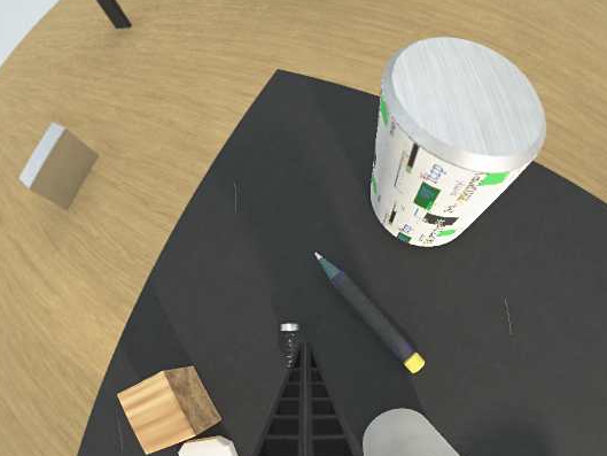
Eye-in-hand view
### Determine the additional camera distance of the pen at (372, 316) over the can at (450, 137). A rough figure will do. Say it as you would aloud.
three inches

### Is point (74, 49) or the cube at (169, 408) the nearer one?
the cube at (169, 408)

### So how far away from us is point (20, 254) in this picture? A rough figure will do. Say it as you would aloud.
forty-six inches

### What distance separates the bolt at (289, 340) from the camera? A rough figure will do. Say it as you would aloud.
seven inches

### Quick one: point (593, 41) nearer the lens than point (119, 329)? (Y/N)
N

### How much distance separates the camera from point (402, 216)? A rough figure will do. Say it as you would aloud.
seven inches

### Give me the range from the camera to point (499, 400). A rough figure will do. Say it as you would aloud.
six inches

